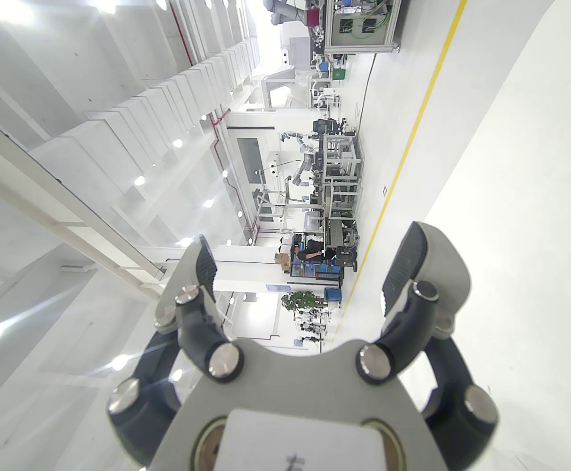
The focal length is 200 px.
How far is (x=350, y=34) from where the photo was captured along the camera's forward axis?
7.934 feet

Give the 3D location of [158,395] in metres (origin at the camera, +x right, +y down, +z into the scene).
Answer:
(-0.046, 0.056, 0.064)

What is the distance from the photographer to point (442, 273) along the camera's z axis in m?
0.080

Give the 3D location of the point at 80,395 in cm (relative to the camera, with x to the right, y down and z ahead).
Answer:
(-372.7, 295.0, 330.2)

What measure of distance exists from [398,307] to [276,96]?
6757 mm

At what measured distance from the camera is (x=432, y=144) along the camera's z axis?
5.746 ft

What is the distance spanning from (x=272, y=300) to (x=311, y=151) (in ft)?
18.243

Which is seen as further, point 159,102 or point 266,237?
point 266,237

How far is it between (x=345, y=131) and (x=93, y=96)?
191.18 inches

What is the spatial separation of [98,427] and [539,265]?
6.153m

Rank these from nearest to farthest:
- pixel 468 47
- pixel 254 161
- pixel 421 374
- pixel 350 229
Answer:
pixel 421 374
pixel 468 47
pixel 350 229
pixel 254 161

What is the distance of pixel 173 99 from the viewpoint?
3.539m

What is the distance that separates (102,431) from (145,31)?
7.247 meters

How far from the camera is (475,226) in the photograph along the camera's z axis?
0.400 meters

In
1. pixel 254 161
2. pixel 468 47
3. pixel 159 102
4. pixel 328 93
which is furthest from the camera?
pixel 254 161

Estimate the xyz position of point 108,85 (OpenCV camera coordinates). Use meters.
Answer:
(-3.182, -2.202, 3.252)

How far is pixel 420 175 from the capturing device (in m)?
1.926

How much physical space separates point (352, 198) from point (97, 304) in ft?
18.146

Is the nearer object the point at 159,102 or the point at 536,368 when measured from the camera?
the point at 536,368

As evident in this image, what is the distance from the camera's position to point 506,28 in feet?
3.519

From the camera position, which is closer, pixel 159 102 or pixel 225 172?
pixel 159 102

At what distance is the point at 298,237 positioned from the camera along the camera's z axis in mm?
5594

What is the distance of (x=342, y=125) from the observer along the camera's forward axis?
208.87 inches
